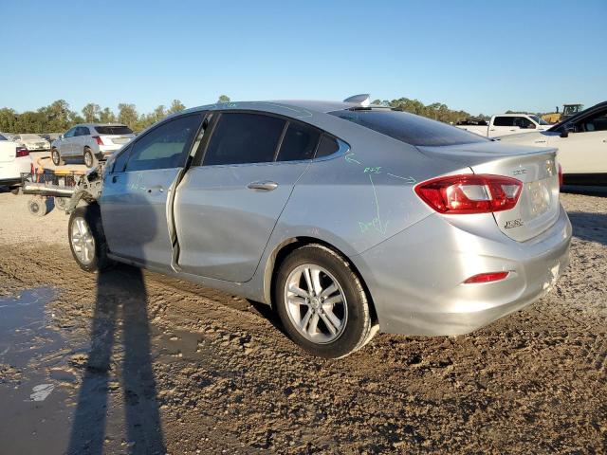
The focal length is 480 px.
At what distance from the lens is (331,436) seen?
240 centimetres

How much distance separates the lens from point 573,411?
2551 mm

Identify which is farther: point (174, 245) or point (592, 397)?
point (174, 245)

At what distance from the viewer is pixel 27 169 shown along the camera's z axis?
1058 cm

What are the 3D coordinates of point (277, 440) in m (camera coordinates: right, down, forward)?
(-0.13, 1.06, 2.38)

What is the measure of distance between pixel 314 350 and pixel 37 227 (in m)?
6.54

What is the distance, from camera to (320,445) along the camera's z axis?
2.33 metres

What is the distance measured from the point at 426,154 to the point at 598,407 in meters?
1.67

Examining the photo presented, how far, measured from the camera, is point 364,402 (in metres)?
2.70

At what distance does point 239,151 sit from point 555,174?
225 centimetres

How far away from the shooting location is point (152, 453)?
7.49ft

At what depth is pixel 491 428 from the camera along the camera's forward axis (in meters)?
2.44

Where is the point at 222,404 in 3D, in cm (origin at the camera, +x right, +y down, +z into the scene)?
(-46, 100, 268)

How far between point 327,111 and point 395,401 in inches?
77.9

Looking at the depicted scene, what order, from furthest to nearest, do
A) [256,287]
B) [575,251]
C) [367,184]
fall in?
[575,251] → [256,287] → [367,184]

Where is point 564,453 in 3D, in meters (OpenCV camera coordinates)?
(1.23, 1.06, 2.23)

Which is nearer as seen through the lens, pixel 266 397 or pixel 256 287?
pixel 266 397

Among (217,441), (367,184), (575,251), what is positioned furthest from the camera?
(575,251)

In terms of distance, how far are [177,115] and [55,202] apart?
6.07 metres

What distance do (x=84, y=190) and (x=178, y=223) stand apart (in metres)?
1.97

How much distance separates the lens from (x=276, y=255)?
331 cm

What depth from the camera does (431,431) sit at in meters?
2.42

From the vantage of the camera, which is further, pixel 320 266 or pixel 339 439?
pixel 320 266
